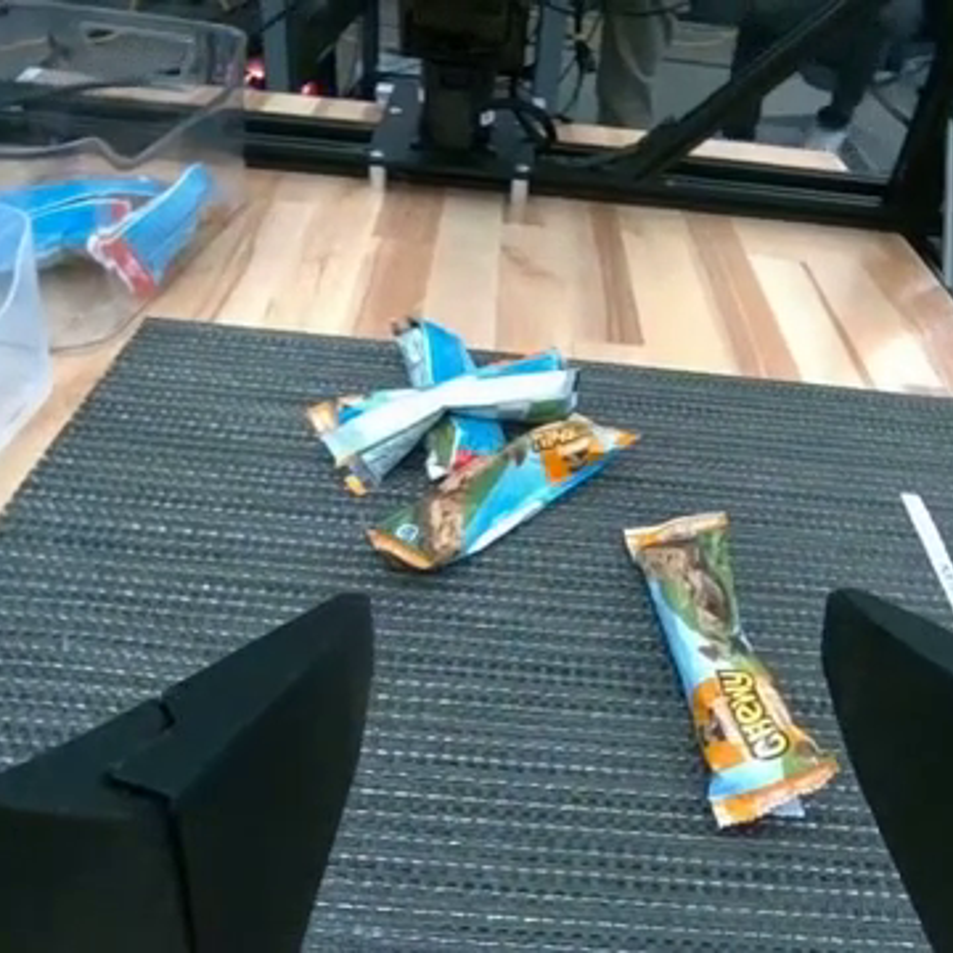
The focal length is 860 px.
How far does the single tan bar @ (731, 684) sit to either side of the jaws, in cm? right: 5.9 cm
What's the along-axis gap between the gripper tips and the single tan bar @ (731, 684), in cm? roughly 15.4 cm
